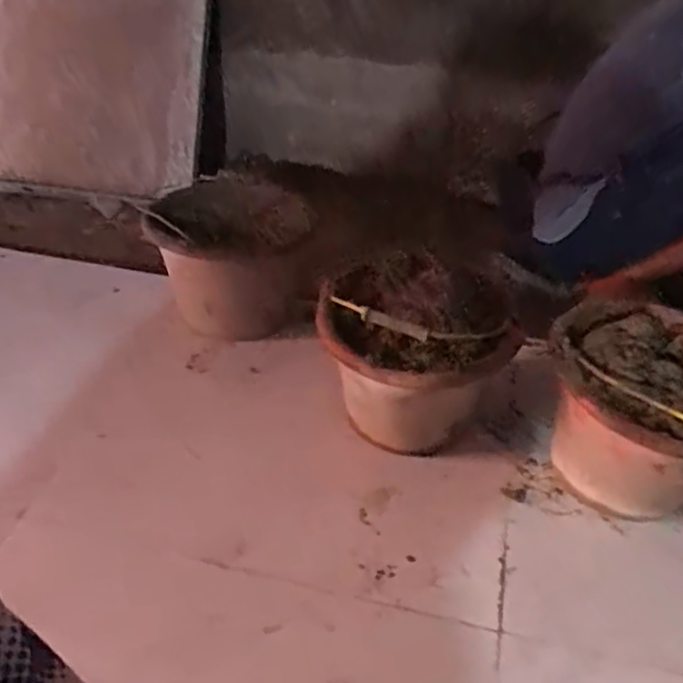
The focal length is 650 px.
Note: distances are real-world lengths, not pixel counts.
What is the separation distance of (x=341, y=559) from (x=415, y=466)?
17.5 centimetres

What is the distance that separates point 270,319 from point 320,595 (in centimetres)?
56.3

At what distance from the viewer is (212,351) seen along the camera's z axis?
1066 mm

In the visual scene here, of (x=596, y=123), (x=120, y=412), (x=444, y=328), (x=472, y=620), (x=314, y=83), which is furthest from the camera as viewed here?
(x=314, y=83)

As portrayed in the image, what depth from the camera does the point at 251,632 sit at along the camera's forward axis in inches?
26.83

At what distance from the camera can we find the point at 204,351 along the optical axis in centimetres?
107.6

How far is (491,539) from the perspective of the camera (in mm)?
774

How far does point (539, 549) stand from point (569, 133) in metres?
0.71

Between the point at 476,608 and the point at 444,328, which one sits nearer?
the point at 476,608

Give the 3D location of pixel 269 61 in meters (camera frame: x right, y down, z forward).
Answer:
(-0.148, -0.569, 1.376)

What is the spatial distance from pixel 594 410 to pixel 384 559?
0.30 meters

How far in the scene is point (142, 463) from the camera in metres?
0.88

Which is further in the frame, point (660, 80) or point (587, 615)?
point (660, 80)

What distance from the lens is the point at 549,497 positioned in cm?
83.9

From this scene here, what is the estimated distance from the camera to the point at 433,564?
74.9 cm

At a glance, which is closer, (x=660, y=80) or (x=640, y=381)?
(x=640, y=381)

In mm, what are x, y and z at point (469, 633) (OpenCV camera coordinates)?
(139, 320, 682)

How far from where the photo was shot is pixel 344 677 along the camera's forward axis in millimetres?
636

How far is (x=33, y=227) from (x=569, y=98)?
45.15 inches

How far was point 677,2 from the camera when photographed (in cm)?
96.1

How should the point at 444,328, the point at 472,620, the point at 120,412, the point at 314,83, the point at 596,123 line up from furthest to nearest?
1. the point at 314,83
2. the point at 596,123
3. the point at 120,412
4. the point at 444,328
5. the point at 472,620

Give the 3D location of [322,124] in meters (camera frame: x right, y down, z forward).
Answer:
(-0.044, -0.501, 1.557)

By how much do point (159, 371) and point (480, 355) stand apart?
0.51 metres
